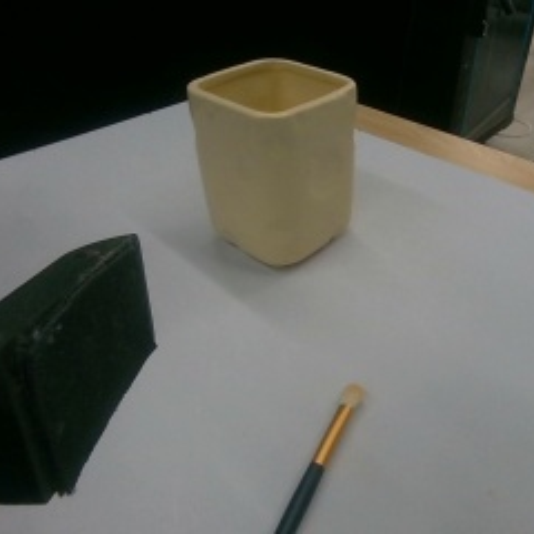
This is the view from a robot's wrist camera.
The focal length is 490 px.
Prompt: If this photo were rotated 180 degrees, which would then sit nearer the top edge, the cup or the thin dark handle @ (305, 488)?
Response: the thin dark handle

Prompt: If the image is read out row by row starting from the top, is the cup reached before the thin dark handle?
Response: yes

